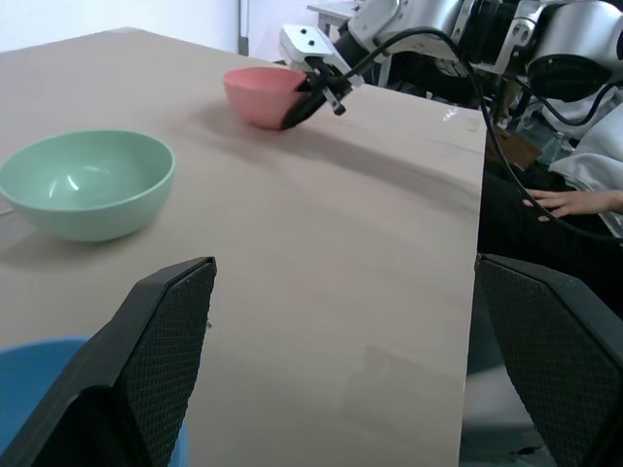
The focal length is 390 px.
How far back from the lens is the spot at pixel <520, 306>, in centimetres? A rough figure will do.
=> 8
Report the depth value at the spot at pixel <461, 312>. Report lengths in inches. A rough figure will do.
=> 12
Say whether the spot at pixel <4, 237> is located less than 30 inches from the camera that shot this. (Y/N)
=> Y
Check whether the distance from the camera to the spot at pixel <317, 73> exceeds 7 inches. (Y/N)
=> Y
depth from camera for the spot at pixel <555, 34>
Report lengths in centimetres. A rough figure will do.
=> 33
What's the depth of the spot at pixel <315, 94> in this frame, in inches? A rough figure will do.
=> 17
